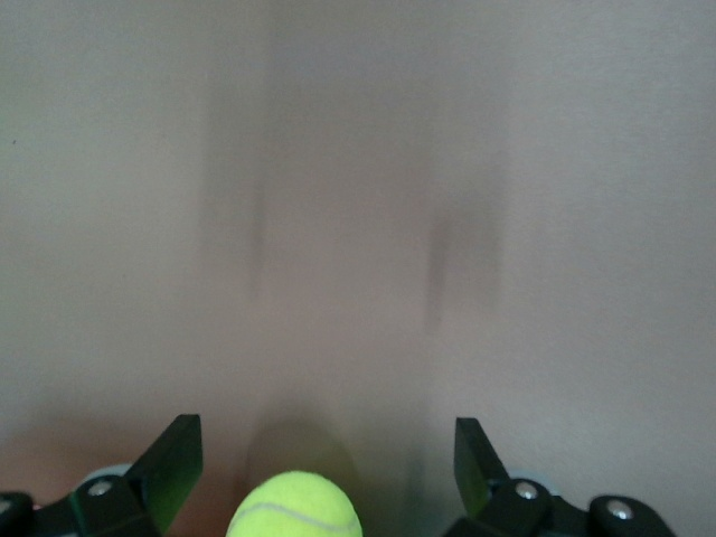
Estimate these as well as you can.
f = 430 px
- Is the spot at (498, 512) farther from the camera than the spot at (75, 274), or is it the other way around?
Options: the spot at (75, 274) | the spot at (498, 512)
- the spot at (75, 274)
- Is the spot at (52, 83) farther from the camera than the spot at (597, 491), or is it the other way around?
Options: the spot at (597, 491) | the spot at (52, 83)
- the spot at (52, 83)
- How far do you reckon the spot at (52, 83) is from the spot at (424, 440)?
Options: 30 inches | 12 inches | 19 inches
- 12 inches
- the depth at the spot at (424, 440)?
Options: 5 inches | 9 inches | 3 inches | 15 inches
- 9 inches
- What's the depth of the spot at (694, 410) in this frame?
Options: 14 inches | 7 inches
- 7 inches
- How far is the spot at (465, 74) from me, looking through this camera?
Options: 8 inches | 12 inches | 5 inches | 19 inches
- 8 inches
